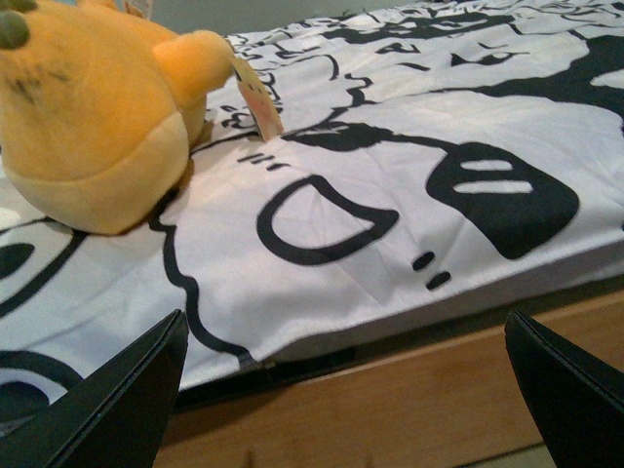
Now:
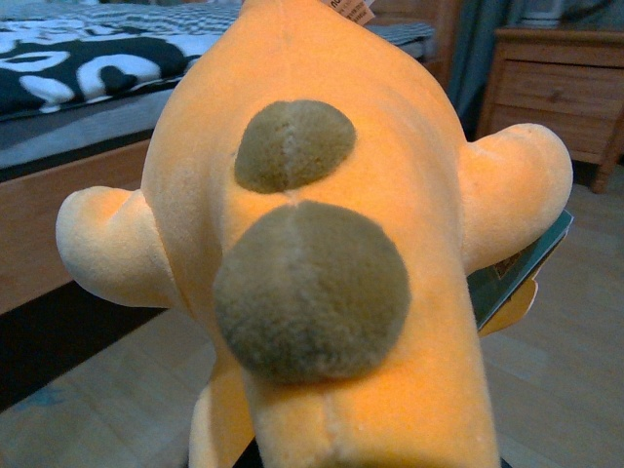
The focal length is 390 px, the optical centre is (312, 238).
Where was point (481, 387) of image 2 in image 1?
moved
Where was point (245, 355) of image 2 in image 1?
on the gripper
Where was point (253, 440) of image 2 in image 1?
on the gripper
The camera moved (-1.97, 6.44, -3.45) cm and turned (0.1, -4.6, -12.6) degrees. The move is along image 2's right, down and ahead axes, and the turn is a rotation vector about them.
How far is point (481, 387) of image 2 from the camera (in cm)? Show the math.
Match in image 1: it moved, so can't triangulate
Depth by eye ≈ 6.1 cm
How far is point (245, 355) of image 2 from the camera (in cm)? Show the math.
Match in image 1: it moves with the camera, so can't triangulate
Depth by eye ≈ 5.5 cm
